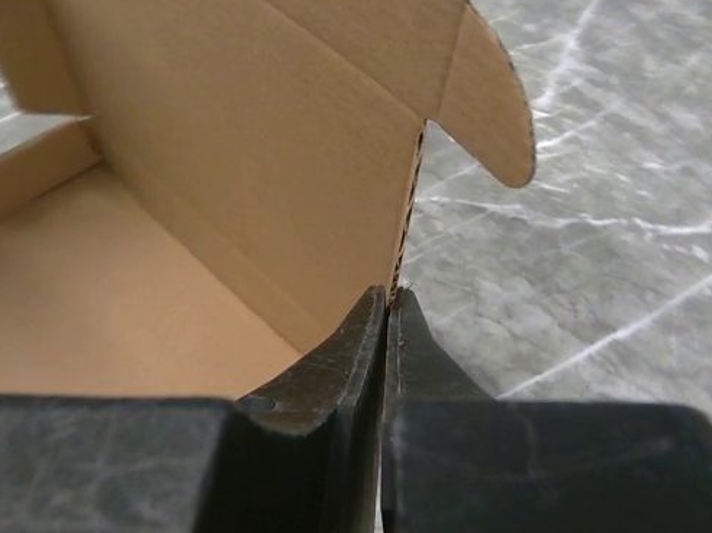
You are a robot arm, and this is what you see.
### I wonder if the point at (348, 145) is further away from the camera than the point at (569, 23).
No.

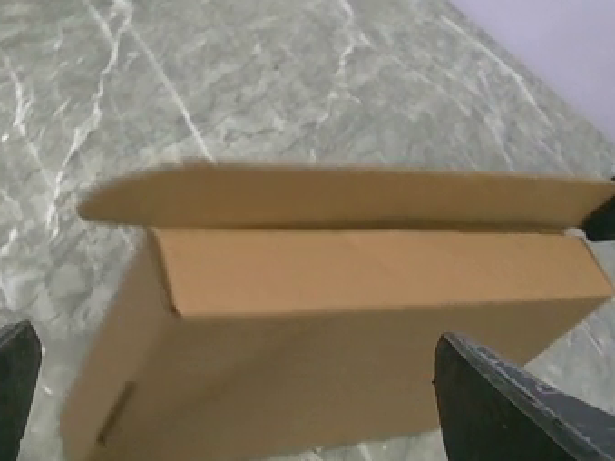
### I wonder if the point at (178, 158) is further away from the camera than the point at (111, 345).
Yes.

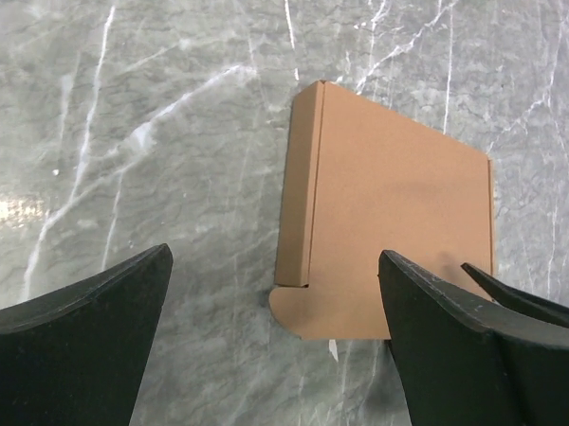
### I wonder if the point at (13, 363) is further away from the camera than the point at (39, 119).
No.

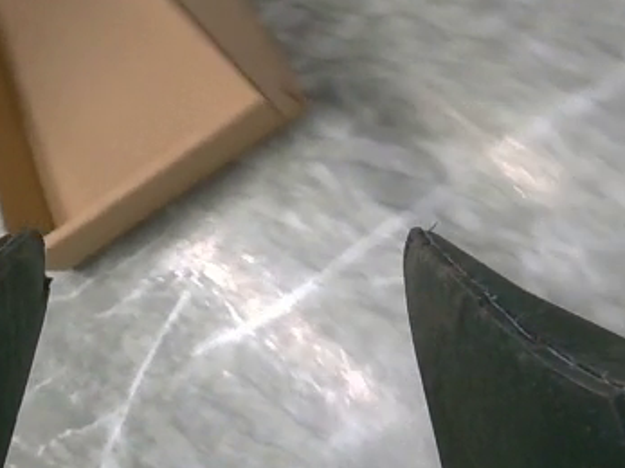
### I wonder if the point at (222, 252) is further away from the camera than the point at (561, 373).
Yes.

